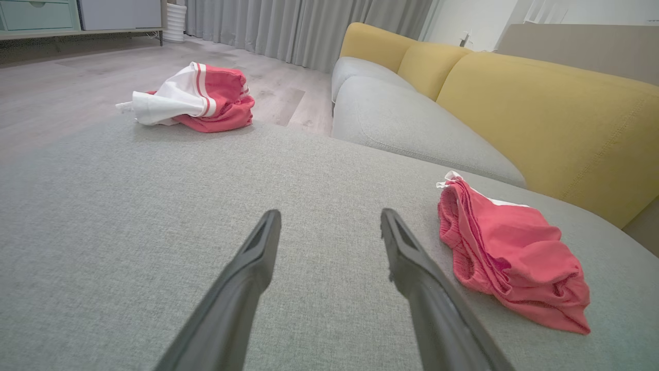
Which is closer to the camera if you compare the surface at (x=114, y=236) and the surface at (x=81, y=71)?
The surface at (x=114, y=236).
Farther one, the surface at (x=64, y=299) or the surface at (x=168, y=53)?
The surface at (x=168, y=53).
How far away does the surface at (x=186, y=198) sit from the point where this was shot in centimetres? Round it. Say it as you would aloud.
Twenty-five centimetres.
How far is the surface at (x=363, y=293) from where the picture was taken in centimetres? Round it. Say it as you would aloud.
Twenty-one centimetres.
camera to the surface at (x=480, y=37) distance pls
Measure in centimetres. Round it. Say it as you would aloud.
One hundred eighty-three centimetres.
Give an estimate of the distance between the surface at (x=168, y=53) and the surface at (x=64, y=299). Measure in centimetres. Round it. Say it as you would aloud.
Two hundred seventy-six centimetres.
